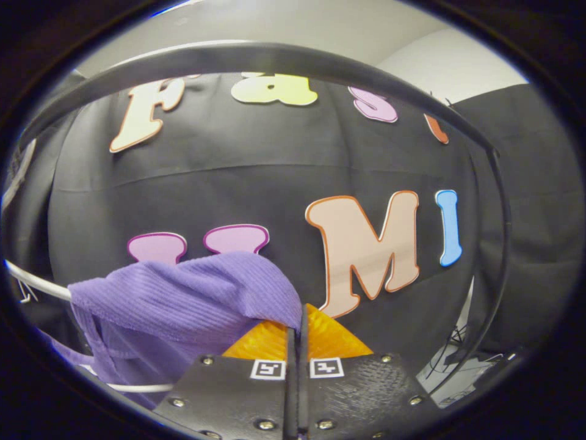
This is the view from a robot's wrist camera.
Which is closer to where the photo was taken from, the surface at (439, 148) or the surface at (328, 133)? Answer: surface at (328, 133)
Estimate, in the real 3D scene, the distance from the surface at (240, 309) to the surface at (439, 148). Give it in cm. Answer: 88.3
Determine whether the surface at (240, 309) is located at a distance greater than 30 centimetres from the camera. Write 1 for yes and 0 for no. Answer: 0
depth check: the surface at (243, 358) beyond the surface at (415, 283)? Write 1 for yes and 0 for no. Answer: 0
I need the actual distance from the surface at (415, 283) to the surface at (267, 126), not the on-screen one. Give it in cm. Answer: 63.6
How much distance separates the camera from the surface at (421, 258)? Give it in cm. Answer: 48.1
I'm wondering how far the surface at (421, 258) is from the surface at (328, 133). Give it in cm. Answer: 47.6
